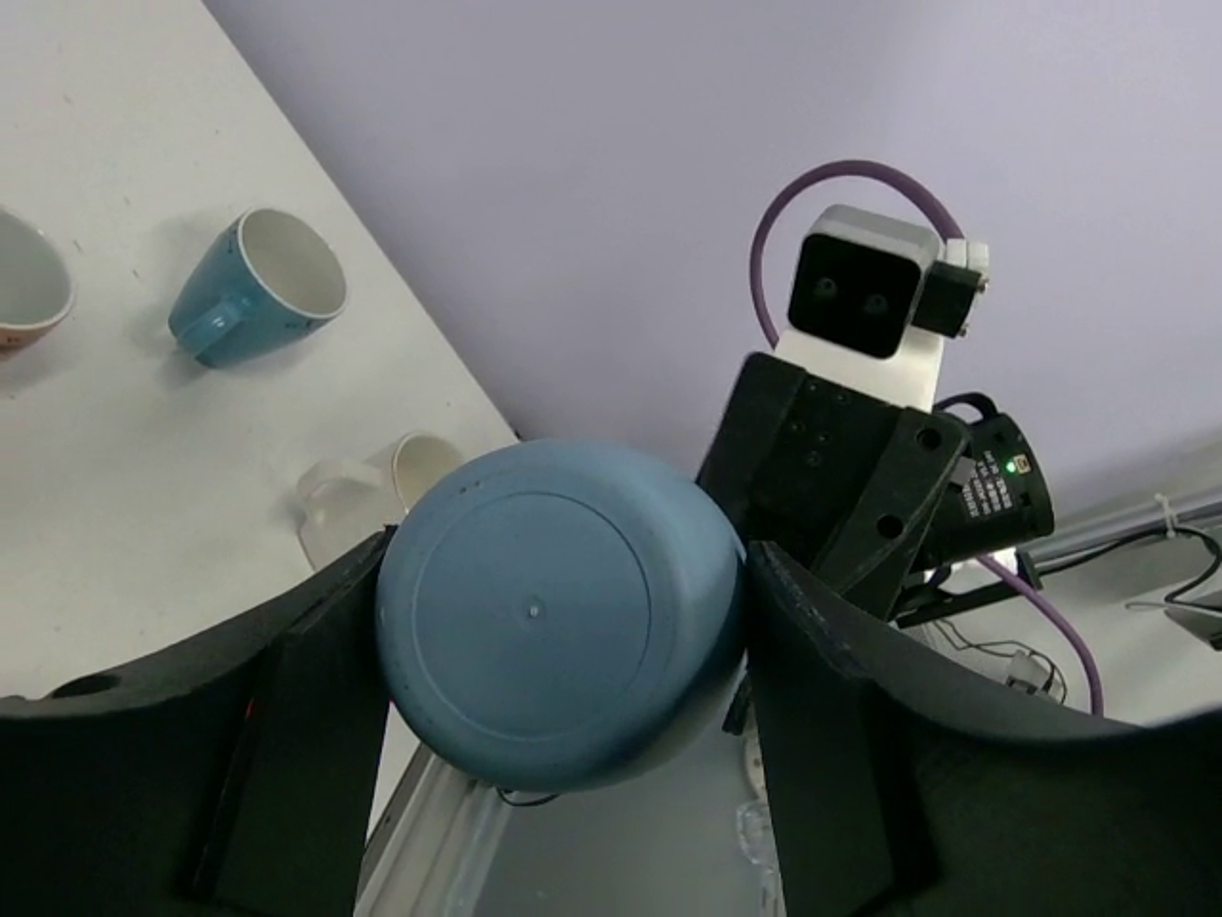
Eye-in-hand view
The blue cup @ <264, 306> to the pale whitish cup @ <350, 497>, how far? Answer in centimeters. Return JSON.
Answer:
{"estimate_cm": 12.9}
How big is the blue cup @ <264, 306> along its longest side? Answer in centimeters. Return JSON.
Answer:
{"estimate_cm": 11.4}
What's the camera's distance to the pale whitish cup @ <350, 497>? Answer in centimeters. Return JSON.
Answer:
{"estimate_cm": 48.4}
